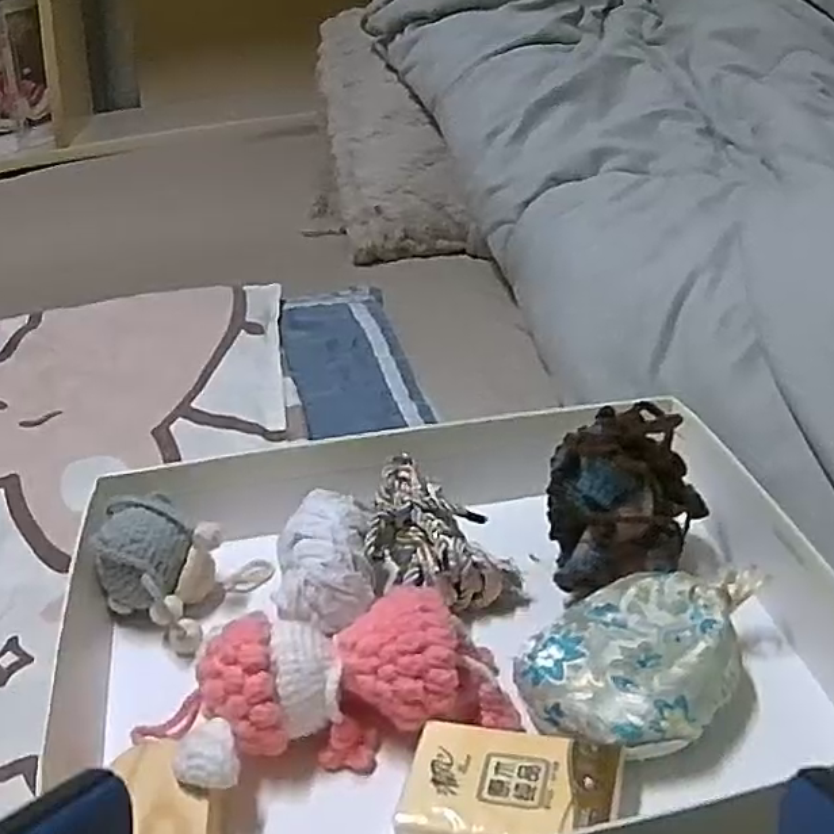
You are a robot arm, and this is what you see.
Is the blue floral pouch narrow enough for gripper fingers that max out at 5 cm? No
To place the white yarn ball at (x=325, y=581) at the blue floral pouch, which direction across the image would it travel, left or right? Right
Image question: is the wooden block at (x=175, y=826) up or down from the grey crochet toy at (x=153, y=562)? Down
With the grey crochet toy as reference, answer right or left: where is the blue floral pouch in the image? Right
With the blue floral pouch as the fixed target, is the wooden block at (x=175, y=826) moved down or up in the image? Up
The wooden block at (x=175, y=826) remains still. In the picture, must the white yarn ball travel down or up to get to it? Down
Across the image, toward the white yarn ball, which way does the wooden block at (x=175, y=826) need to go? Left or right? Right
